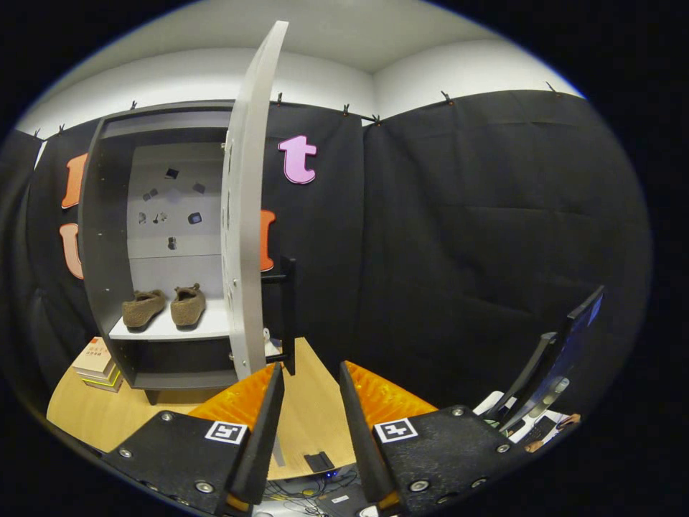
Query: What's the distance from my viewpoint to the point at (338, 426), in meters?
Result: I'd estimate 0.490 meters.
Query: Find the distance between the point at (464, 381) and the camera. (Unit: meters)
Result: Maybe 0.841 meters.
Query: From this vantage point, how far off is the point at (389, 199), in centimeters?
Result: Roughly 118.3 centimeters.
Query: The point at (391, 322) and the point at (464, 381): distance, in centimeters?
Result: roughly 54.3 centimeters
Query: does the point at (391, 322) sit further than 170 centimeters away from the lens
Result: nope
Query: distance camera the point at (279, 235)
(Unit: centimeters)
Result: It's 106.7 centimeters away.
